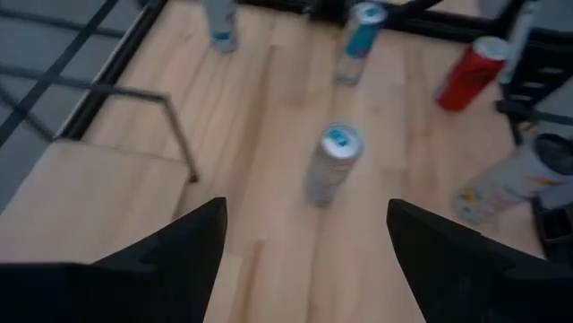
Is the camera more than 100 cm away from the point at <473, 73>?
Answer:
no
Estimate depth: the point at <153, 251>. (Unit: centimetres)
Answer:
about 6.3 cm
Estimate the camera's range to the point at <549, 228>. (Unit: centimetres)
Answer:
about 42.2 cm
